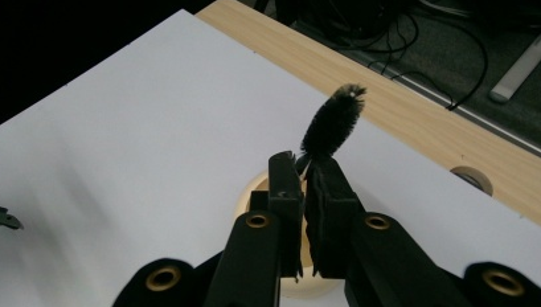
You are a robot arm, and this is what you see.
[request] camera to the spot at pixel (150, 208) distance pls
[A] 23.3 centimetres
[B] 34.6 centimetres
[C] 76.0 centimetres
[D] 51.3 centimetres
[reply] B
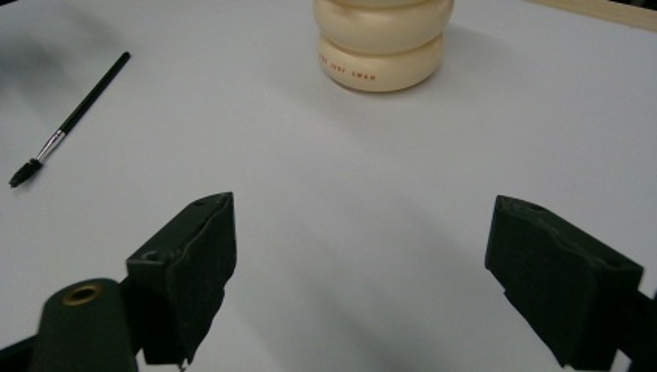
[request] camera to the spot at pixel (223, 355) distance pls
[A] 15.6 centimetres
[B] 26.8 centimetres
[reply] A
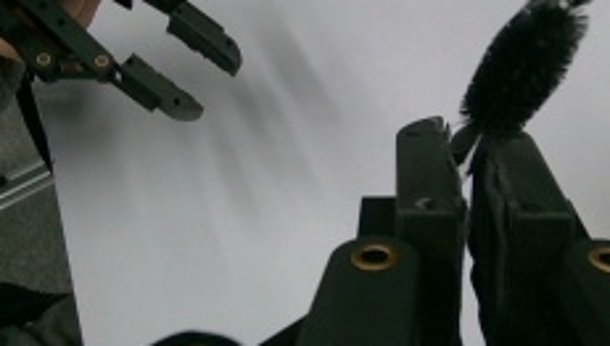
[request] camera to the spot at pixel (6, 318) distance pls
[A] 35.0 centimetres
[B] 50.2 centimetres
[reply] B
